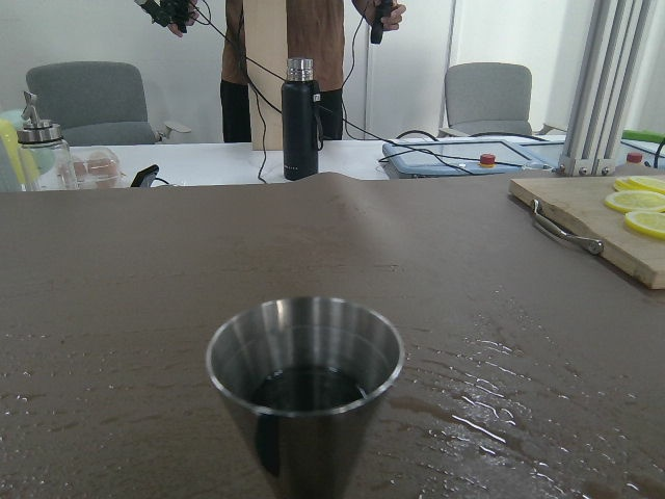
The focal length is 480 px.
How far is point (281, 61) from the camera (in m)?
1.112
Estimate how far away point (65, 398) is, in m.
0.264
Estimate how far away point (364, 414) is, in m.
0.107
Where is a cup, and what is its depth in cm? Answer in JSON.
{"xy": [301, 368], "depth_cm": 14.0}
